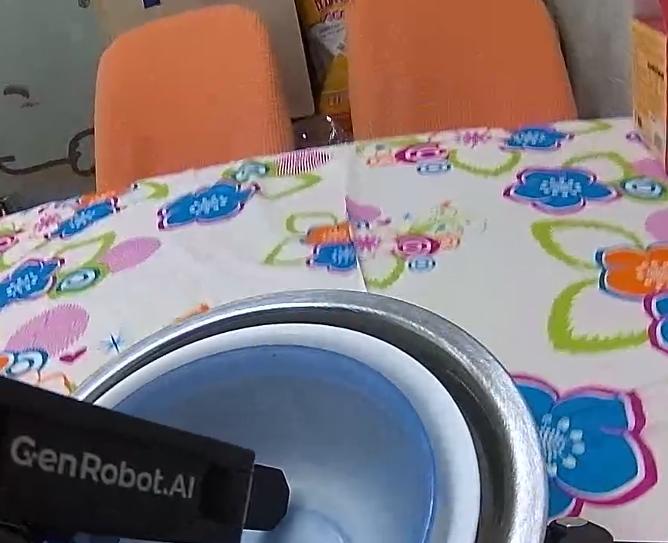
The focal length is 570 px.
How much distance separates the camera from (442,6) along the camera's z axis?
87.8 cm

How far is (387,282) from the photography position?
32.2 cm

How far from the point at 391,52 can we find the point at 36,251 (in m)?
0.65

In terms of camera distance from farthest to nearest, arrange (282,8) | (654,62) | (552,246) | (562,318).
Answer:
(282,8), (654,62), (552,246), (562,318)

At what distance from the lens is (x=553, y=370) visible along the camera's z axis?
23.8cm

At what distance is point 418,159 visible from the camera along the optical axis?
479 mm

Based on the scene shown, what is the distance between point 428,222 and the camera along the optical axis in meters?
0.38

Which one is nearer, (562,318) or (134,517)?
(134,517)

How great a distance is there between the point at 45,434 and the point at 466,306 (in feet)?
0.81

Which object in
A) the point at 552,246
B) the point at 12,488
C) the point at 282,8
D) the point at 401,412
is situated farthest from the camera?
the point at 282,8

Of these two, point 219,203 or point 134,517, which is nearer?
point 134,517

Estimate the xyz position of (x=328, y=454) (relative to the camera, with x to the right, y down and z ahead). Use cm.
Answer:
(-0.1, 4.6, 14.2)

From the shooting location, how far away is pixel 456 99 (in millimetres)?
901

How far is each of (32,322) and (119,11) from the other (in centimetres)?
102.3

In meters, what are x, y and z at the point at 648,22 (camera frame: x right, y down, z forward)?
(0.262, -0.216, 0.400)

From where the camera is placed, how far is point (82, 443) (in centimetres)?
7.1

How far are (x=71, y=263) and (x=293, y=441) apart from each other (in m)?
0.35

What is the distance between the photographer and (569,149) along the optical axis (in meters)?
0.46

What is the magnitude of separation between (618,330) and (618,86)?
0.89 metres

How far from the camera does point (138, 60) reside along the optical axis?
0.93 m

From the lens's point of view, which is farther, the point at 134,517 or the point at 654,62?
the point at 654,62

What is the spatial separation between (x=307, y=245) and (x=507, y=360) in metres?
0.17

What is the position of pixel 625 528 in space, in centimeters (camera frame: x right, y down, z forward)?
(10.1, 8.3, 16.4)
